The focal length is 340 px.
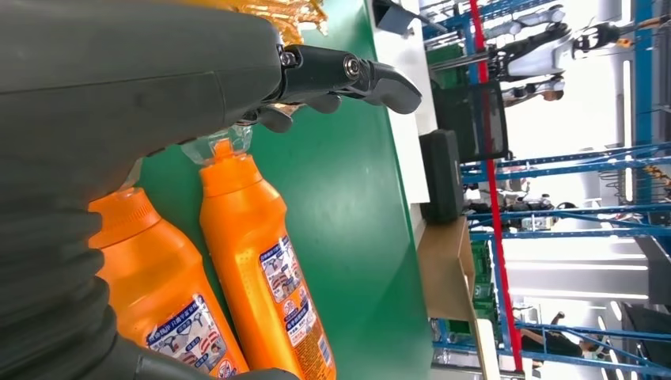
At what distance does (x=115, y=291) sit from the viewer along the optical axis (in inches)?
7.68
